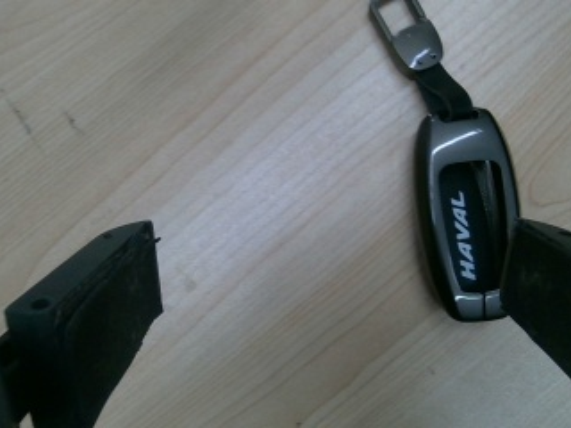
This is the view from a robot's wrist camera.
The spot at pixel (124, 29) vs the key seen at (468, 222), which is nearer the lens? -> the key seen at (468, 222)
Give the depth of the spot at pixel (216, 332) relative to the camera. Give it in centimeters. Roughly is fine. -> 18 centimeters
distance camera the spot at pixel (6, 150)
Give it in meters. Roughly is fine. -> 0.20 meters
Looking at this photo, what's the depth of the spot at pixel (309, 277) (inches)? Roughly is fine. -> 7 inches
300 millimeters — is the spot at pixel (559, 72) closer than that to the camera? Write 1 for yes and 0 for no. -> 1
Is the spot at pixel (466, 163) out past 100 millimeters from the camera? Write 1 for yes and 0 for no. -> 1
